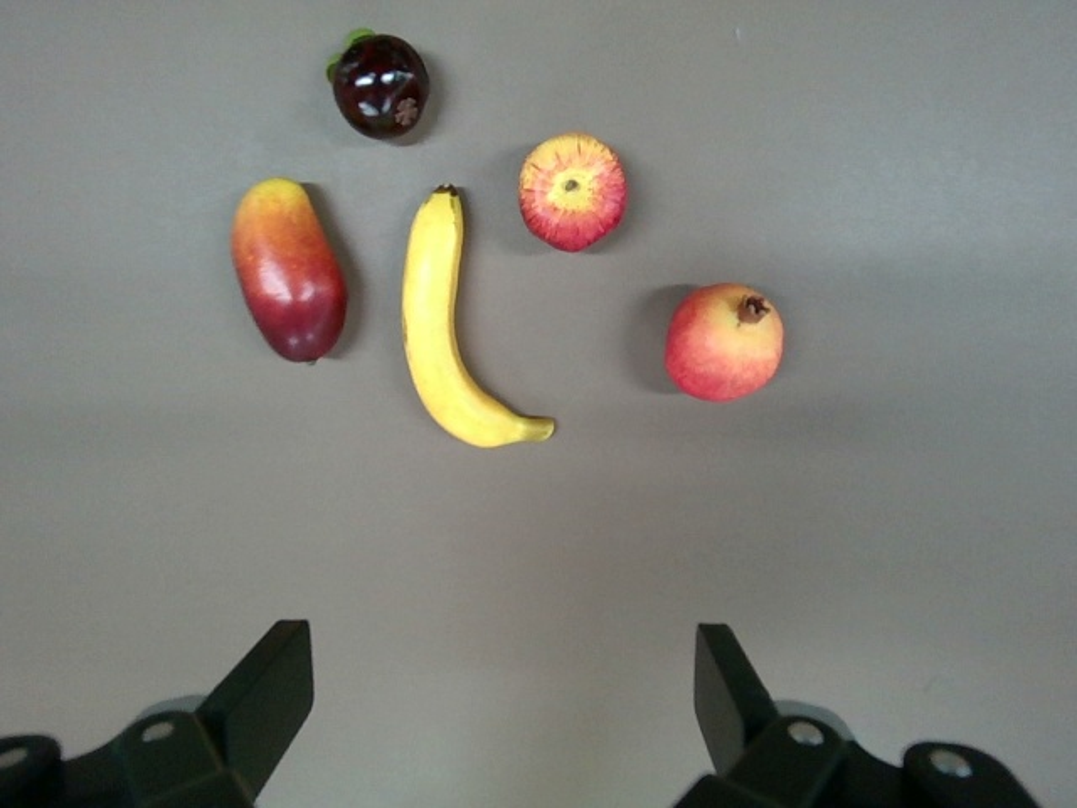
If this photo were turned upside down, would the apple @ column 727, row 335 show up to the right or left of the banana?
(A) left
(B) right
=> A
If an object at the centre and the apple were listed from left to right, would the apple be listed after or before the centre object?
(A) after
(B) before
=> A
